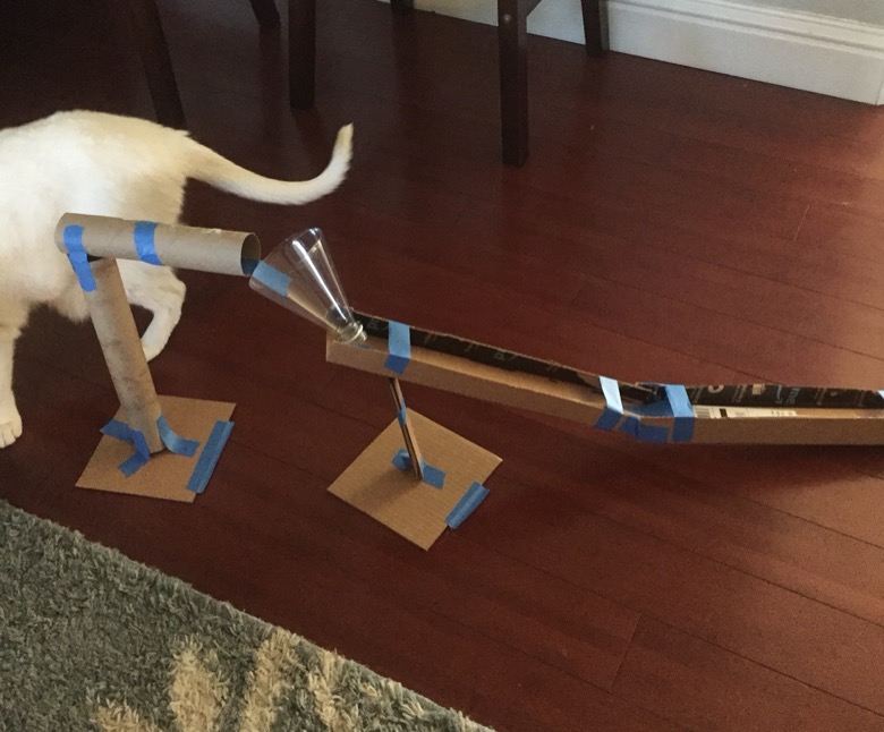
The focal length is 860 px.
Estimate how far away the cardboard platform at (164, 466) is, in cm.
132.0
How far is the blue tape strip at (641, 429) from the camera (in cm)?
124.0
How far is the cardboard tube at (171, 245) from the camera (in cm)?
100.5
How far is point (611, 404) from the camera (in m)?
1.197
